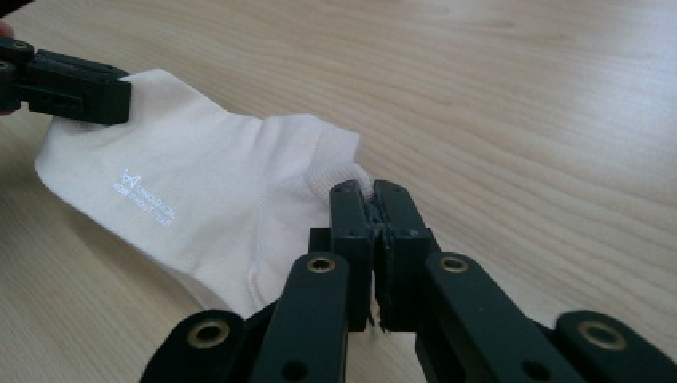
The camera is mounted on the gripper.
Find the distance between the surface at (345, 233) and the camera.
Approx. 3.0 in.

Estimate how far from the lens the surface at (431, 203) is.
Approx. 6.9 in.

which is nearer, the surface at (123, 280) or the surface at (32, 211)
The surface at (123, 280).

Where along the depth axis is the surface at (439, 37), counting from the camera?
Approx. 9.8 in.

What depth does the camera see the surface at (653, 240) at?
Approx. 5.9 in.

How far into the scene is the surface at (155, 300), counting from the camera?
Approx. 6.6 in.

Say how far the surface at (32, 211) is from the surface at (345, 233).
Approx. 9.0 in.

